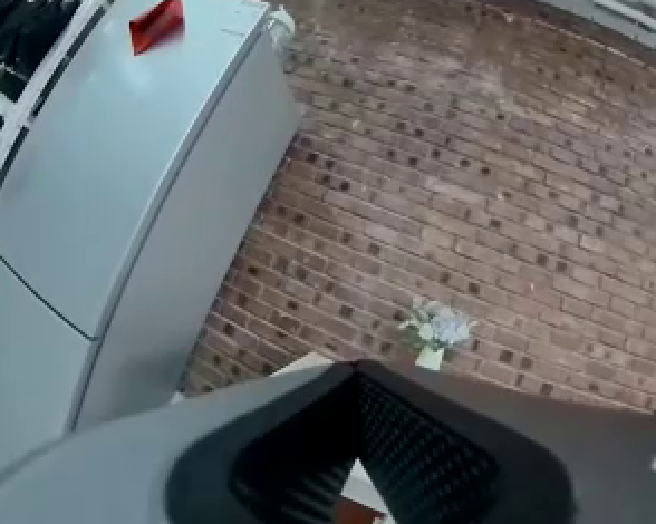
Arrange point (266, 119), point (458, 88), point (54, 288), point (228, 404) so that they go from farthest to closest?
1. point (458, 88)
2. point (266, 119)
3. point (54, 288)
4. point (228, 404)

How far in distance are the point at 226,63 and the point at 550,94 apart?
4.124 feet

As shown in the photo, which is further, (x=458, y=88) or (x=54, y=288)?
(x=458, y=88)

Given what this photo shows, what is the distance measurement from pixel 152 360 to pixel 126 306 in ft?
0.948

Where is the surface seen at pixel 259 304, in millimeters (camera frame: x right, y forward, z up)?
(-247, 1233, -158)

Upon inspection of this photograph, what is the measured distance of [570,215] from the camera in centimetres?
105.6

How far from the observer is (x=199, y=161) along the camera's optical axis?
0.747m

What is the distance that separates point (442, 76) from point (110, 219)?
127.8 cm

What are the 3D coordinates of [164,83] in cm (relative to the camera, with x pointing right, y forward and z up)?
(-38.9, 66.6, 40.0)

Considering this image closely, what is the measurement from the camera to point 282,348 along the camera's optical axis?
3.948ft

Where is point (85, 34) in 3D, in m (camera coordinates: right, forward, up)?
(-0.747, 0.740, 0.644)

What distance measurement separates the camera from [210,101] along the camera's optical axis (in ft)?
2.184

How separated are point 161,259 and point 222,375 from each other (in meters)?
0.616

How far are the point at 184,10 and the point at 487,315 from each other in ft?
4.283

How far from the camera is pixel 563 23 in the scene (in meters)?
1.109

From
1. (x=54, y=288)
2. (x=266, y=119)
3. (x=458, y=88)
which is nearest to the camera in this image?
(x=54, y=288)

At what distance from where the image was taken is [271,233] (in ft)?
4.113

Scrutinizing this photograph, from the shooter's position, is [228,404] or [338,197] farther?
[338,197]

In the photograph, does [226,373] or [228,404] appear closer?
[228,404]

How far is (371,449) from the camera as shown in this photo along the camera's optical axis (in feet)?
0.368

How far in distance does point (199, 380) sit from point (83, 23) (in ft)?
4.178

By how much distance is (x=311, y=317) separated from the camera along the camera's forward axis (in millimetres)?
1196

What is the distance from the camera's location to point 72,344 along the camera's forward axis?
0.653 meters
